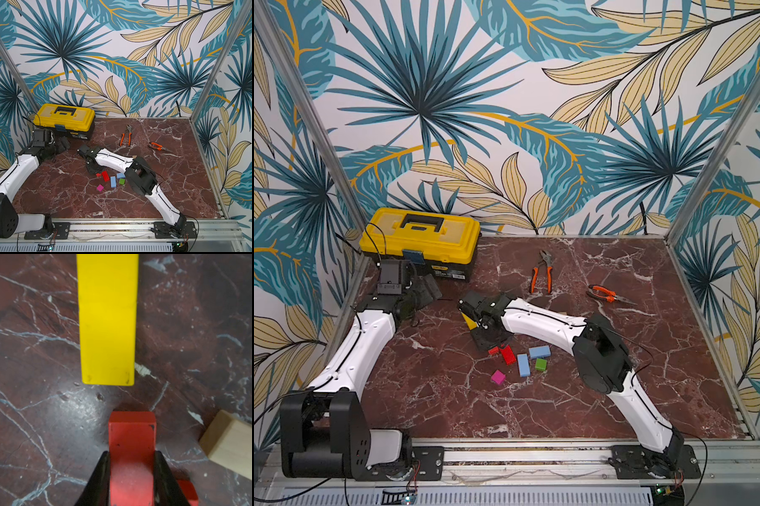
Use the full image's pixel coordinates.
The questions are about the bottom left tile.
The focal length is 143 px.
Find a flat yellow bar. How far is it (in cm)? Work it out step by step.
Pixel: (108, 318)
Edges: (79, 318), (136, 318)
Apparent size = 136 - 79 = 57 px
Physical size ≈ 2.9 cm
Depth = focal length * physical size / apparent size = 143 * 2.9 / 57 = 7.3 cm
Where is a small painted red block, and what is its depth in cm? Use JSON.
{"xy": [132, 428], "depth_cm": 8.6}
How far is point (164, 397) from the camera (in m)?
0.098
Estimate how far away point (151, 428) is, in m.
0.086
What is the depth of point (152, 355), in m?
0.092
